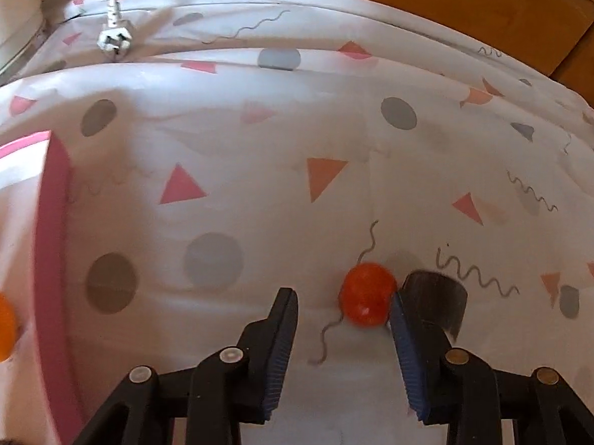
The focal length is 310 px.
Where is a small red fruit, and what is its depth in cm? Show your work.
Pixel: (368, 294)
Endpoints: (357, 326), (376, 263)
Span in the image = sqrt((376 - 357)**2 + (326 - 263)**2) = 66 px
Real span ~ 3.1 cm
Distance from the camera = focal length * real span / span in the image = 310 * 3.1 / 66 = 14.6 cm
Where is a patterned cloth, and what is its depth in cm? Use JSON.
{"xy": [244, 147], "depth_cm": 17.7}
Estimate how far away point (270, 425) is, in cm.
11.2
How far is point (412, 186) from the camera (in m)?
0.199
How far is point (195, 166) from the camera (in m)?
0.161
